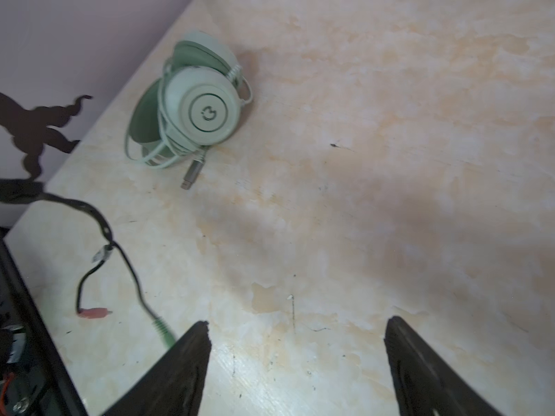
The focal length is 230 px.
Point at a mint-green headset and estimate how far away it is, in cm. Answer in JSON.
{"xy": [185, 117], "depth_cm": 30.7}
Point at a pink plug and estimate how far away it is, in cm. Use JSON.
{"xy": [97, 312], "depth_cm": 32.6}
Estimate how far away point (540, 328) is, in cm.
18.2
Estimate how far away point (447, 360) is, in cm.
19.3
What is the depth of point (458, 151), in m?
0.25
